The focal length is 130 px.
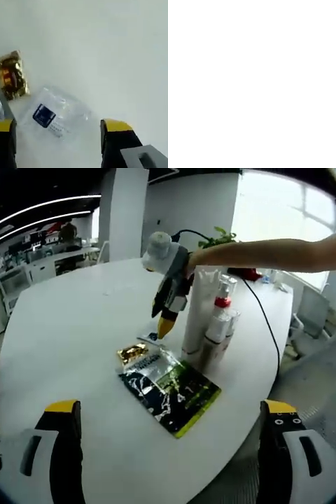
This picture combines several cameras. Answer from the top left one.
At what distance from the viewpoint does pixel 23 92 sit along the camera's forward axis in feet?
0.460

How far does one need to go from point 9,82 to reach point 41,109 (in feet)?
0.179

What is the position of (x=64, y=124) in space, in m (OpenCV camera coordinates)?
(-0.021, 0.048, 0.140)

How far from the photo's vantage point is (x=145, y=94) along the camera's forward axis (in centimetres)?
15.9

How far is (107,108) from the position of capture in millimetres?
150

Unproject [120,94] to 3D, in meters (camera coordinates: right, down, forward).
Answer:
(0.046, 0.014, 0.155)

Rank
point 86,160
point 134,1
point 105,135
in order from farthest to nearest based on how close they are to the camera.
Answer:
point 134,1 → point 86,160 → point 105,135

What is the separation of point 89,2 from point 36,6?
0.091 meters

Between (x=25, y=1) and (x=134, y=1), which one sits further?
(x=134, y=1)

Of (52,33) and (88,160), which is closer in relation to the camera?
(88,160)

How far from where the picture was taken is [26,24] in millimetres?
162

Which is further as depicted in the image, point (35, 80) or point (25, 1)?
point (25, 1)

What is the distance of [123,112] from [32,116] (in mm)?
109

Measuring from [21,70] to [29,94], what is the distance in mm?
33

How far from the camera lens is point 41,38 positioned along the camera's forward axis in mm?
159

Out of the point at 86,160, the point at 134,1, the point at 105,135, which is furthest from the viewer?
the point at 134,1

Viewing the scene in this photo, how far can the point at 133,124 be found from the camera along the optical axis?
0.149 meters

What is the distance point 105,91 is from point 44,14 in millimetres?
147

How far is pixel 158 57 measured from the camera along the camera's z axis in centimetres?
17.3

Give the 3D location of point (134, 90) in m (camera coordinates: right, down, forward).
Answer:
(0.067, 0.010, 0.158)

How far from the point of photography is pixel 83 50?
0.161 m

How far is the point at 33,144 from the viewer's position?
0.131 meters

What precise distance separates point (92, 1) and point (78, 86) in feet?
0.485
